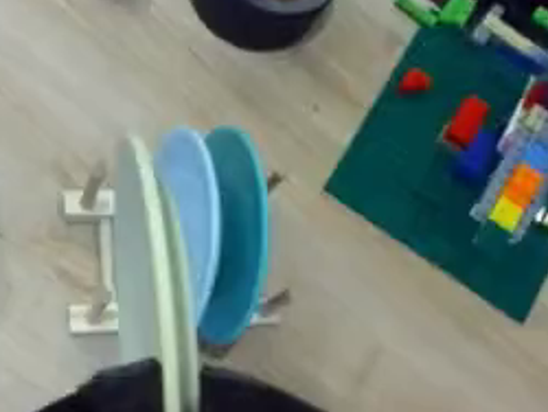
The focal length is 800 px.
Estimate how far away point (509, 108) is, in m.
0.548
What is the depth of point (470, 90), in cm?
54.5
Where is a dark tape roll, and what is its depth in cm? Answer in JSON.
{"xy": [266, 18], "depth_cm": 48.3}
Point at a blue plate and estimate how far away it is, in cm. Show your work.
Position in the image: (237, 290)
Edges: (232, 341), (240, 131)
Apparent span = sqrt((240 - 232)^2 + (341 - 131)^2) = 210 px
Real span: about 10.5 cm
Distance from the camera = focal length * real span / apparent span = 800 * 10.5 / 210 = 40.0 cm
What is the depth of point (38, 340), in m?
0.462
